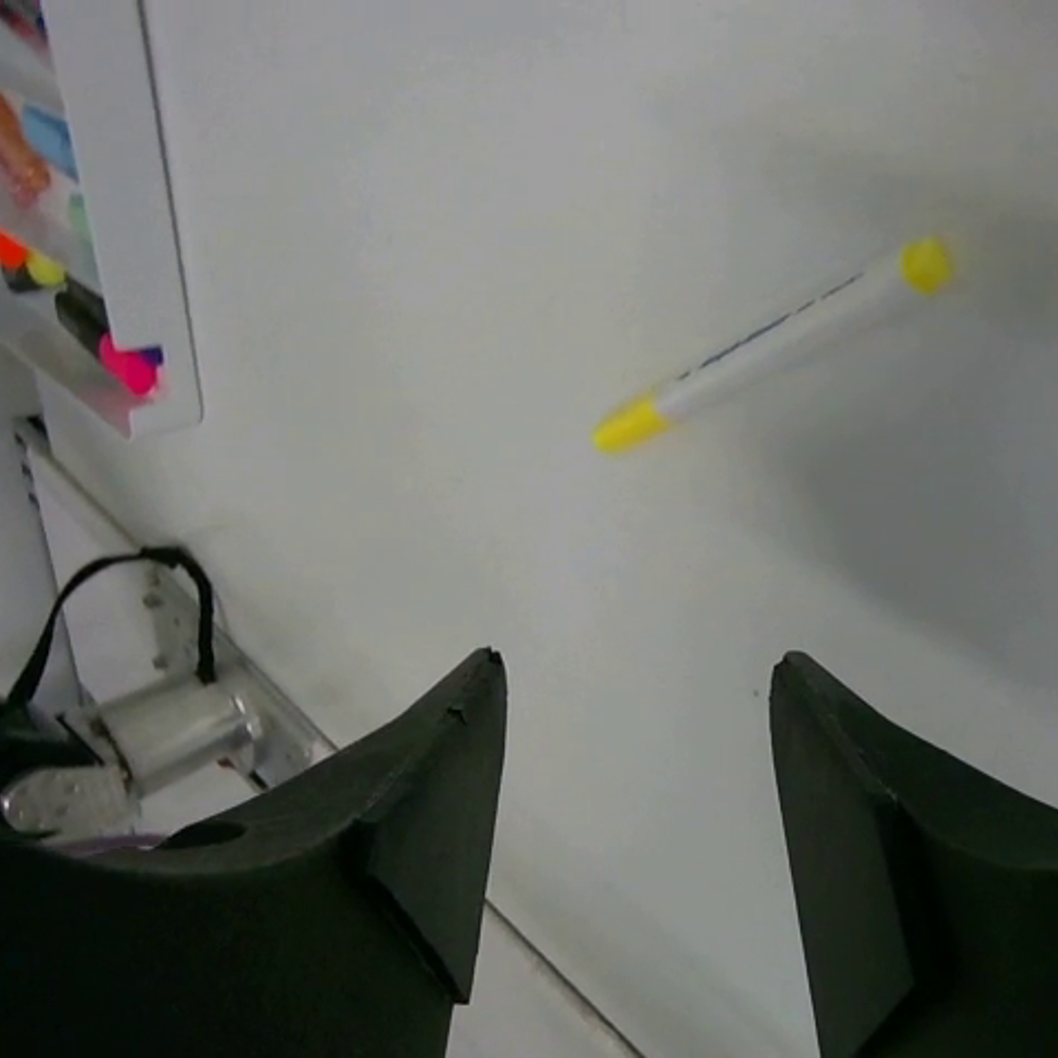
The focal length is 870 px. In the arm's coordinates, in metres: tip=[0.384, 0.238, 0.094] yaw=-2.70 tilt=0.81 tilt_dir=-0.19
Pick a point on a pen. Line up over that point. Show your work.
Pen: at (907, 276)
Spot straight below the gripper: (905, 494)
Error right in the image ~ -0.004 m
Error up in the image ~ 0.054 m
Image right, in the arm's axes = (cos(yaw), sin(yaw)) = (cos(-2.70), sin(-2.70)) = (-0.904, -0.427)
Image up, in the arm's axes = (-sin(yaw), cos(yaw)) = (0.427, -0.904)
Move = error right * image right + error up * image up = -0.004 * (-0.904, -0.427) + 0.054 * (0.427, -0.904) = (0.027, -0.047) m
Goal = tip + move = (0.384, 0.238) + (0.027, -0.047) = (0.411, 0.191) m
Distance to move = sqrt(0.027**2 + (-0.047)**2) = 0.054 m
Lined up to begin with (within 0.02 m)? 0.054 >= 0.02, so no
